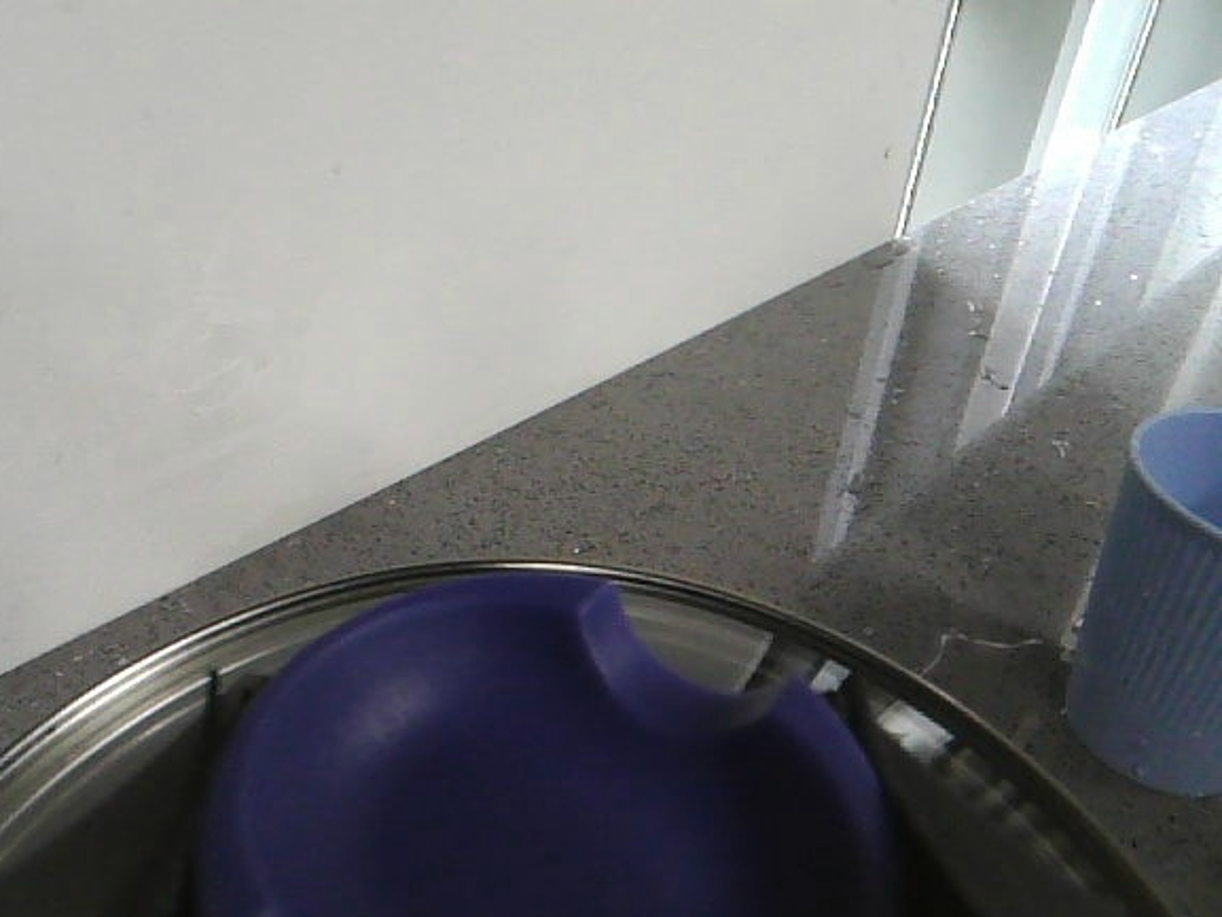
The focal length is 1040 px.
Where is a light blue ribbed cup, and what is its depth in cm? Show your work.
Position in the image: (1144, 697)
Edges: (1144, 422), (1144, 782)
Apparent span = 782 - 422 = 360 px
Real span: about 11.4 cm
Distance = focal length * real span / apparent span = 1040 * 11.4 / 360 = 32.9 cm
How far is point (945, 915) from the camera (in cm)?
7.3
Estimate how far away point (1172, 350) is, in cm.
57.1
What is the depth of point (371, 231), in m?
0.378
